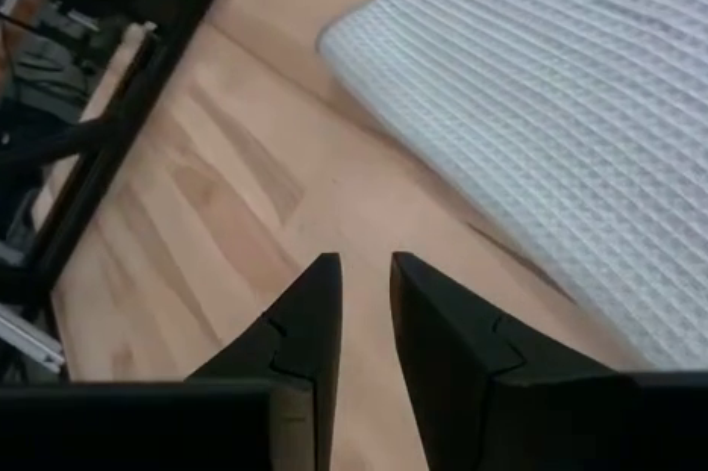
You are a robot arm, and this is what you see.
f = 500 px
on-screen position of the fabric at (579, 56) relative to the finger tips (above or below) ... above
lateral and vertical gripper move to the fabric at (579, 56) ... right 114 mm, up 35 mm
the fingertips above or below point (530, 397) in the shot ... above
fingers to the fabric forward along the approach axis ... 156 mm
